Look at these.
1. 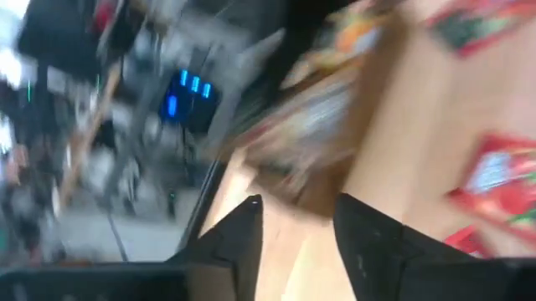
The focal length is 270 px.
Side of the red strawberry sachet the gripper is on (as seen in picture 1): left
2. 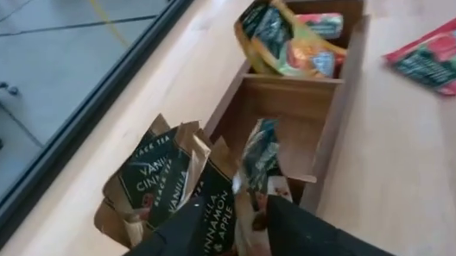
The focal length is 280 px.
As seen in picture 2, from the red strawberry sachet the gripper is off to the left.
